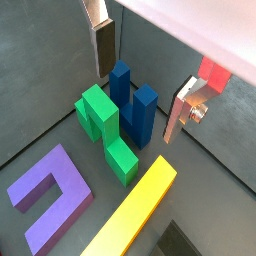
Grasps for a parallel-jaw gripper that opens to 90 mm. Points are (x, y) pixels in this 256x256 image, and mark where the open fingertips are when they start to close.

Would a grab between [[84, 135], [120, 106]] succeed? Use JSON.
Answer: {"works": true}

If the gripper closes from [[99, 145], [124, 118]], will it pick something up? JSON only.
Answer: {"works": true}

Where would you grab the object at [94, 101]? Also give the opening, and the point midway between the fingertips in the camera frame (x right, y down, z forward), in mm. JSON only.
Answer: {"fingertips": [[86, 136], [117, 104]], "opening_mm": 73, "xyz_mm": [-38, -13, 274]}

